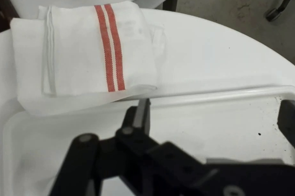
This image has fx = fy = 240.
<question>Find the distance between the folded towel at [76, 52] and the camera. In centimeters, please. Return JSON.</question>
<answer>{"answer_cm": 32.5}</answer>
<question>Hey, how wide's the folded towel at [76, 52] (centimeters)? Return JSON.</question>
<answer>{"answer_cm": 19.7}</answer>
